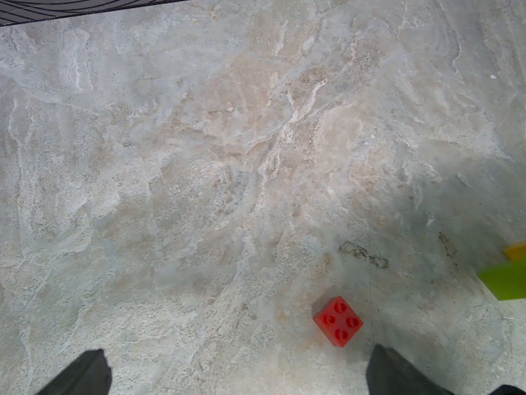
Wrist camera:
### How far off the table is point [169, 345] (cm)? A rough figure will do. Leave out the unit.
0

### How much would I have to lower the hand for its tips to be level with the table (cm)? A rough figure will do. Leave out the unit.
19

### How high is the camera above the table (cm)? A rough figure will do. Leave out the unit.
30

